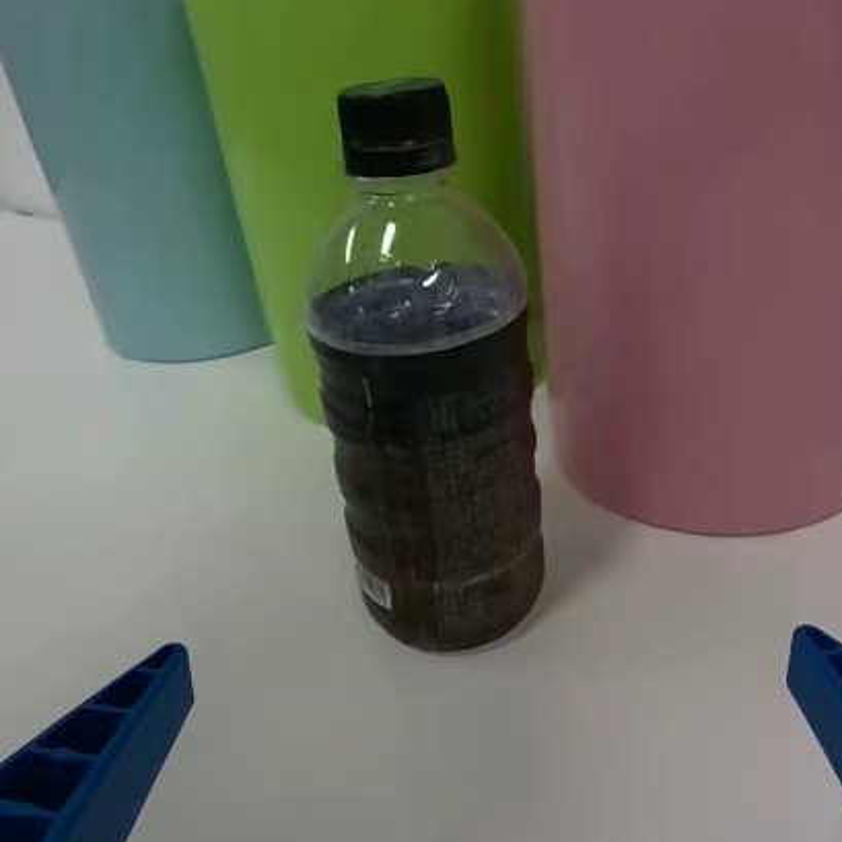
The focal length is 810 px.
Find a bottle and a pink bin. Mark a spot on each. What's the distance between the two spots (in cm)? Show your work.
Bottle: pixel (431, 383), depth: about 22.8 cm
Pink bin: pixel (744, 180), depth: about 25.1 cm
Offset in the image plane: about 11.5 cm
Depth offset = 25.1 - 22.8 = 2.3 cm
Distance = sqrt(offset in the image plane^2 + depth offset^2) = sqrt(11.5^2 + 2.3^2) = 11.7 cm
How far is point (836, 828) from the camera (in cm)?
22.0
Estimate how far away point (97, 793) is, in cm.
10.2
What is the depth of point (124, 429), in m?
0.443
